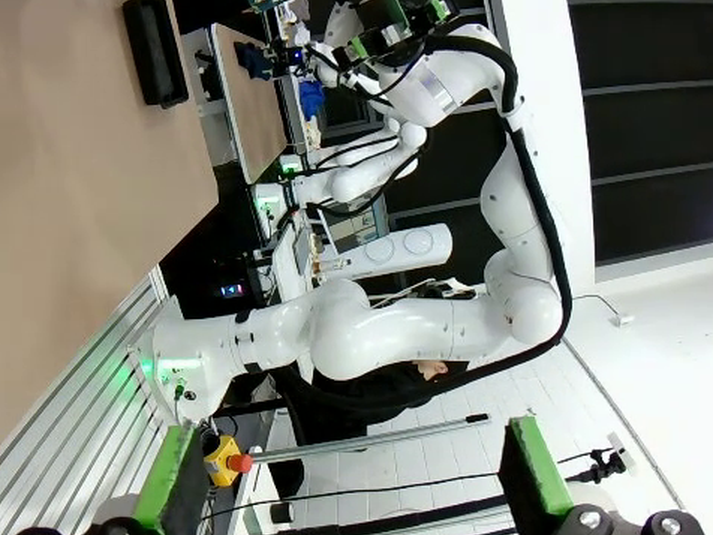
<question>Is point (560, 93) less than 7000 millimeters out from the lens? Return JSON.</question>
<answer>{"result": true}</answer>
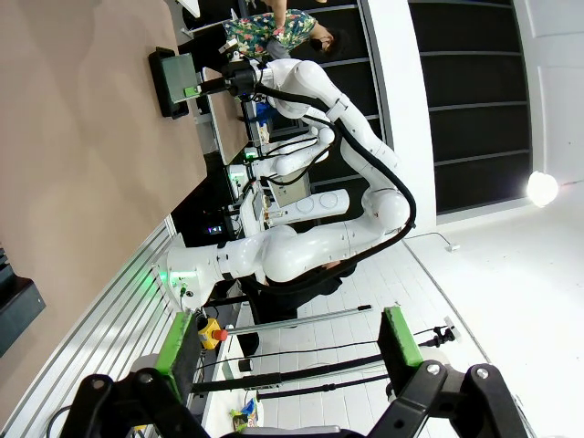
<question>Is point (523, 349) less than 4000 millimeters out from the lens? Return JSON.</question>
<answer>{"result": true}</answer>
